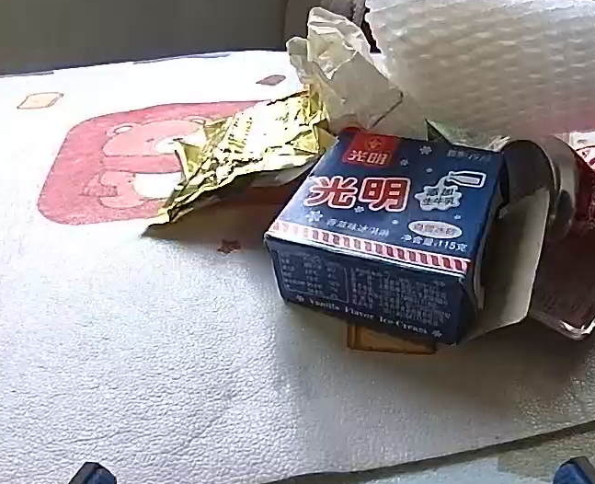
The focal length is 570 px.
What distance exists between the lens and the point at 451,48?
238 mm

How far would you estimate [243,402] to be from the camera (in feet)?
0.676

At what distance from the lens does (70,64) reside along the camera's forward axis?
3.653ft

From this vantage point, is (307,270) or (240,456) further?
(307,270)

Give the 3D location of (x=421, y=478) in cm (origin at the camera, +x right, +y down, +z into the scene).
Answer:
(4.3, 8.1, 18.0)

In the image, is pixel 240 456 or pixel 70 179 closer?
pixel 240 456

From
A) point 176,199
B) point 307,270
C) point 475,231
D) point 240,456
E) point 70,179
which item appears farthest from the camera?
point 70,179

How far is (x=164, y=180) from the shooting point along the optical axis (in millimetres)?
350

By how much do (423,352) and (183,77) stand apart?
1.301 feet

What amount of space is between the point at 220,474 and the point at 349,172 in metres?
0.139

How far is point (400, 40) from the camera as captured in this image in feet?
0.801

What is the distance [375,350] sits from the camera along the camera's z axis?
22.9 centimetres

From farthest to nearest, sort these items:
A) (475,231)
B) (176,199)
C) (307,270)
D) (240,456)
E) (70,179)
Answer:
(70,179), (176,199), (307,270), (475,231), (240,456)

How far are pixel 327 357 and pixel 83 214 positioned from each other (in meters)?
0.177

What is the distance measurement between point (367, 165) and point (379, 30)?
6.4 centimetres

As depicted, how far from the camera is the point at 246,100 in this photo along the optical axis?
0.469 metres

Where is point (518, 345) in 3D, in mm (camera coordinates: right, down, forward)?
(96, 44, 230)

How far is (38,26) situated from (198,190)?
975 millimetres

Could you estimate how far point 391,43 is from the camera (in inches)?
9.73

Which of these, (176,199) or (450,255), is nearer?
(450,255)

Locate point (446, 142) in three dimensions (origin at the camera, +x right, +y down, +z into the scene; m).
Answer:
(0.073, -0.050, 0.271)

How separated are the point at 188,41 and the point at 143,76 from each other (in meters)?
0.794

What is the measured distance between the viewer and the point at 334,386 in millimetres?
213
